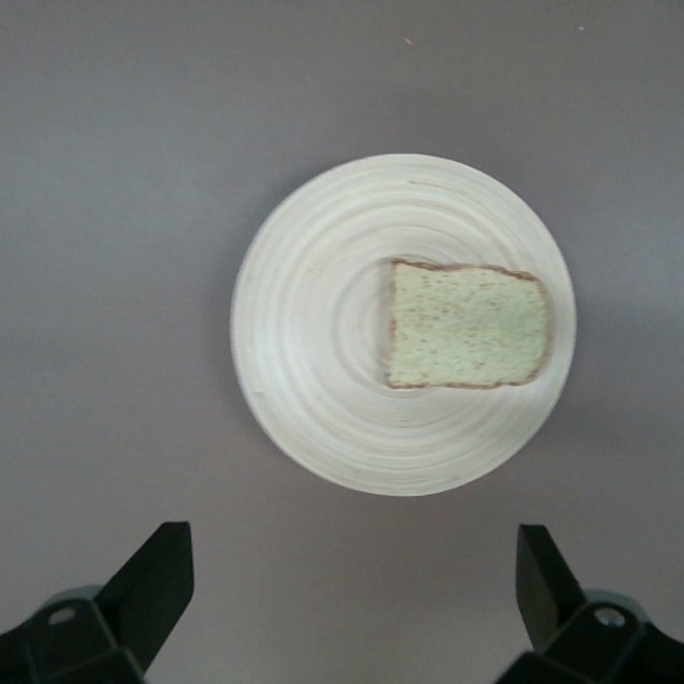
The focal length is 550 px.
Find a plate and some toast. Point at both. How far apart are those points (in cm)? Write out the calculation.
Plate: at (307, 328), depth ~ 50.3 cm
Toast: at (470, 325), depth ~ 49.2 cm
Difference in the image plane ~ 14.7 cm
Depth difference = 50.3 - 49.2 = 1.1 cm
Straight-line distance = sqrt(difference in the image plane**2 + depth difference**2) = sqrt(14.7**2 + 1.1**2) = 14.7 cm
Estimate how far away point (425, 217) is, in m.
0.490
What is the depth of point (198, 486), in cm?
53.8
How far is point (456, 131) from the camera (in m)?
0.502
